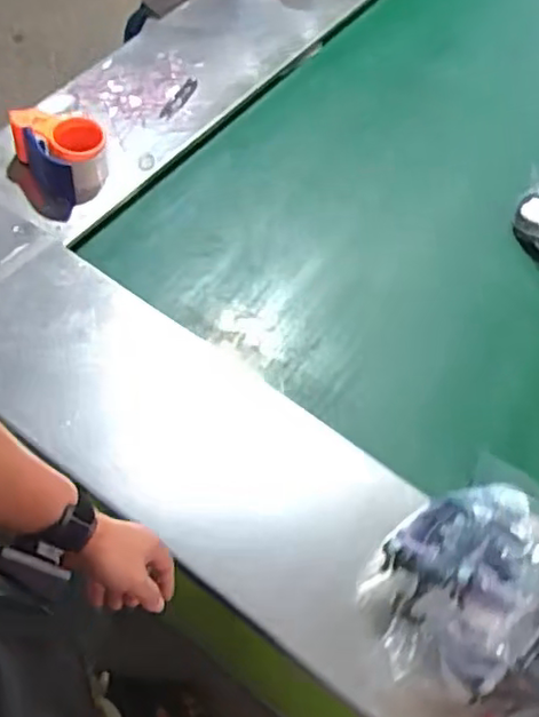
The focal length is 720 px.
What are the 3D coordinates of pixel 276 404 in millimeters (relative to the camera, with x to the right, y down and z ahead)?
(9, 60, 945)

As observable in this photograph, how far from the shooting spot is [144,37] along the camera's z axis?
4.204 feet

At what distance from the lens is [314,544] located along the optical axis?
2.768 feet

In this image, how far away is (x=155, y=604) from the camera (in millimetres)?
712

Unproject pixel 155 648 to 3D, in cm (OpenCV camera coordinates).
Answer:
(-22.4, 56.9, 140.3)

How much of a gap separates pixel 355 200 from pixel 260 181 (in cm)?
15.5

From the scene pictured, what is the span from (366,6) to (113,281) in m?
0.797

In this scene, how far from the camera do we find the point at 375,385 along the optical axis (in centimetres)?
101.4

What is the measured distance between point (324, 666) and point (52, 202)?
29.09 inches

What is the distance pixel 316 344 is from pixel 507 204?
401mm

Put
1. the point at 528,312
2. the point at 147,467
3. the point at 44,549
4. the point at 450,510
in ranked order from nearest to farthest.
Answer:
the point at 44,549
the point at 450,510
the point at 147,467
the point at 528,312

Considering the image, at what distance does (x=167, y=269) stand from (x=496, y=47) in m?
0.803

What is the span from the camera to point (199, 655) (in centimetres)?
140.4

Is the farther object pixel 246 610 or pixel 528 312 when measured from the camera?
pixel 528 312

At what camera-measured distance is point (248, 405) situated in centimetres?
94.6

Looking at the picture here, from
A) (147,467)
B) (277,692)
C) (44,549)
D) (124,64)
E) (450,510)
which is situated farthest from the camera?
(277,692)

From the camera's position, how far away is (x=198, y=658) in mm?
1403

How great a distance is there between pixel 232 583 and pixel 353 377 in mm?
335

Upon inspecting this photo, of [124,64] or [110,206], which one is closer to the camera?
[110,206]

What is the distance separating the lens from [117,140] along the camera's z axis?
45.35 inches

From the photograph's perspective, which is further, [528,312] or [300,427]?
[528,312]

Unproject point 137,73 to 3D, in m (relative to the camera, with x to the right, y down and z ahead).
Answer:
(-0.219, -0.474, 1.209)

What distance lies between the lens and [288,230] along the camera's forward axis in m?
1.112
